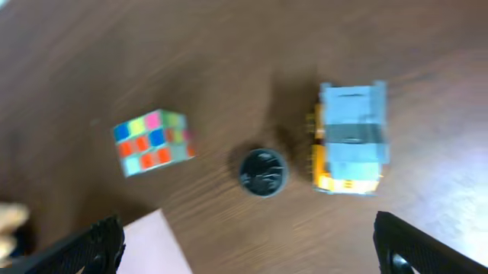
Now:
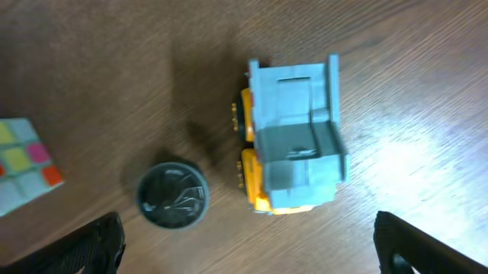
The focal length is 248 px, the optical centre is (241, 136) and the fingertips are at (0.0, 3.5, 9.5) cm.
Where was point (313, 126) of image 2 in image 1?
[361, 125]
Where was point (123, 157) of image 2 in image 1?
[231, 145]
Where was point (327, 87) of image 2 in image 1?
[375, 101]
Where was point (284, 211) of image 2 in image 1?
[341, 191]
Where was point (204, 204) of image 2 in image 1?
[283, 180]
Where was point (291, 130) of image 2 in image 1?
[347, 126]
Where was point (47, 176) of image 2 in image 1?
[188, 150]
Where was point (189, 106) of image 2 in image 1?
[279, 115]
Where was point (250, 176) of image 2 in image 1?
[316, 161]
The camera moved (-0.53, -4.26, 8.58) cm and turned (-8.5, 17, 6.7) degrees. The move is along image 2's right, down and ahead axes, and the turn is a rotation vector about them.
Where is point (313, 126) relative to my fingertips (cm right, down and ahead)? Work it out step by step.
In image 1: (361, 125)
Lens distortion: small
Without the rotation = (361, 125) rotated by (8.5, -17, -6.7) degrees = (277, 81)
Parallax in y = 81 - 126 = -45 px
Pixels from centre = 81 - 136 = -55 px
Depth = (focal length · move down - pixels from centre · move ahead) / parallax = (248 · (-4.26) - (-55) · 8.58) / (-45) = (-1056.48 - (-471.9)) / (-45) = -584.58 / (-45) = 13.0 cm
Right of the camera = (x - centre x) · depth / focal length = (313 - 241) · 13.0 / 248 = 3.8 cm
Down from the camera = (y - centre y) · depth / focal length = (126 - 136) · 13.0 / 248 = -0.5 cm
From the fingertips = (right, down, depth) - fingertips = (3.8, -0.5, 13.0) - (0.0, 3.5, 9.5) = (3.8, -4.0, 3.5) cm
Between the fingers? no
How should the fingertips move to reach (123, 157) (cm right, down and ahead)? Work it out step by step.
In image 1: (231, 145)
Lens distortion: small
Without the rotation = (231, 145) rotated by (8.5, -17, -6.7) degrees = (153, 113)
Parallax in y = 113 - 157 = -44 px
Pixels from centre = 113 - 136 = -23 px
Depth = (focal length · move down - pixels from centre · move ahead) / parallax = (248 · (-4.26) - (-23) · 8.58) / (-44) = (-1056.48 - (-197.34)) / (-44) = -859.14 / (-44) = 19.5 cm
Right of the camera = (x - centre x) · depth / focal length = (123 - 241) · 19.5 / 248 = -9.3 cm
Down from the camera = (y - centre y) · depth / focal length = (157 - 136) · 19.5 / 248 = 1.7 cm
From the fingertips = (right, down, depth) - fingertips = (-9.3, 1.7, 19.5) - (0.0, 3.5, 9.5) = (-9.3, -1.8, 10.0) cm
Between the fingers? no
